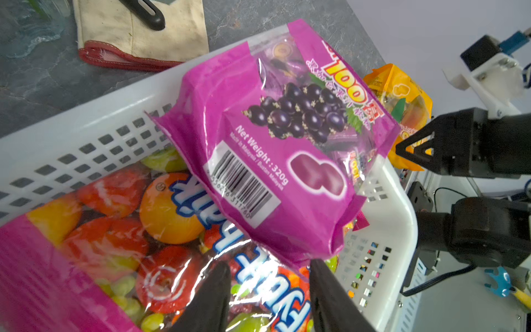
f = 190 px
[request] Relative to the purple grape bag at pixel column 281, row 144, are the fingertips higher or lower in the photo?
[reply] lower
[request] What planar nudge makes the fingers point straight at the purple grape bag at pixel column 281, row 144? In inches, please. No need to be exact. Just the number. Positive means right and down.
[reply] 0, -2
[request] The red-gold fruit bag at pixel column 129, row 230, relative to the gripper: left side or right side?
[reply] left
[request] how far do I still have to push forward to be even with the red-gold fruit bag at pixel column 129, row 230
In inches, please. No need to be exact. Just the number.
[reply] 1
